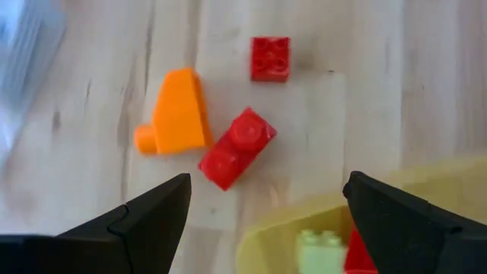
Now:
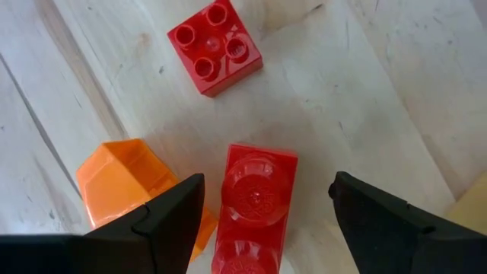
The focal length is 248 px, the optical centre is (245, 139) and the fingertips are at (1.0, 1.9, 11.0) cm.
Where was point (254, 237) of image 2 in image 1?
[235, 153]
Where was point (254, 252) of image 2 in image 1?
[232, 159]
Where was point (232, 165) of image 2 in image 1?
[243, 115]
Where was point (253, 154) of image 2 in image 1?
[257, 115]
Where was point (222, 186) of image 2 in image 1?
[234, 120]
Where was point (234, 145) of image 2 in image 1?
[250, 107]
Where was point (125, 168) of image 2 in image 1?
[193, 87]
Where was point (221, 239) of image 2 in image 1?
[216, 146]
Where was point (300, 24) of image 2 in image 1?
[317, 75]
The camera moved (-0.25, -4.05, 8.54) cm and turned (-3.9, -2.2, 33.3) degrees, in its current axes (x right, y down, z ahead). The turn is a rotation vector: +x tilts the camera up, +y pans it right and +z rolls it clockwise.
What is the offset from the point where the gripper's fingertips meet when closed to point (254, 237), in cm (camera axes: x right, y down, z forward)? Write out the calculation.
In image 1: (235, 153)
Lens distortion: small
Without the rotation = (235, 153) rotated by (3.9, 2.2, -33.3) degrees = (249, 138)
Shift in y = 138 - 237 = -99 px
Pixels from centre = 138 - 139 = -1 px
Depth = (focal length * move down - pixels from centre * move ahead) / shift = (248 * (-4.05) - (-1) * 8.54) / (-99) = (-1004.4 - (-8.54)) / (-99) = -995.86 / (-99) = 10.1 cm
Right of the camera = (x - centre x) * depth / focal length = (254 - 245) * 10.1 / 248 = 0.4 cm
Down from the camera = (y - centre y) * depth / focal length = (237 - 139) * 10.1 / 248 = 4.0 cm
From the fingertips = (right, down, depth) - fingertips = (0.4, 4.0, 10.1) - (1.0, 1.9, 11.0) = (-0.6, 2.1, -0.9) cm
If I closed now, would that point be between the fingertips? maybe
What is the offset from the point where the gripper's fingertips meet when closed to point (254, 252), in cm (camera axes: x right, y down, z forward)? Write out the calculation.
In image 1: (232, 159)
Lens distortion: small
Without the rotation = (232, 159) rotated by (3.9, 2.2, -33.3) degrees = (249, 144)
Shift in y = 144 - 252 = -108 px
Pixels from centre = 144 - 139 = 5 px
Depth = (focal length * move down - pixels from centre * move ahead) / shift = (248 * (-4.05) - 5 * 8.54) / (-108) = (-1004.4 - 42.7) / (-108) = -1047.1 / (-108) = 9.7 cm
Right of the camera = (x - centre x) * depth / focal length = (254 - 245) * 9.7 / 248 = 0.4 cm
Down from the camera = (y - centre y) * depth / focal length = (252 - 139) * 9.7 / 248 = 4.4 cm
From the fingertips = (right, down, depth) - fingertips = (0.4, 4.4, 9.7) - (1.0, 1.9, 11.0) = (-0.6, 2.5, -1.3) cm
If I closed now, would that point be between the fingertips? no
